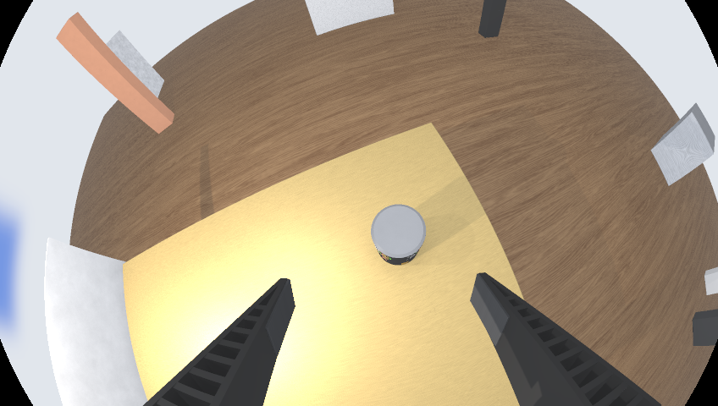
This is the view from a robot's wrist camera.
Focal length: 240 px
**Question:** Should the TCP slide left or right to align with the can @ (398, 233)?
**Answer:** right

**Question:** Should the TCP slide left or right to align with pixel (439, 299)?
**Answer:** right

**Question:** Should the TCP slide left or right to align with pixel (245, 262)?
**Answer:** left

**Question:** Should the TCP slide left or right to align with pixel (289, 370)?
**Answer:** left

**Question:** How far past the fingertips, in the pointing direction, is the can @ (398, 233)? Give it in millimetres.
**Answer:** 192 millimetres

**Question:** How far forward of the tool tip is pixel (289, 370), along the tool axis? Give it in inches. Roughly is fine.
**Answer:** 6 inches

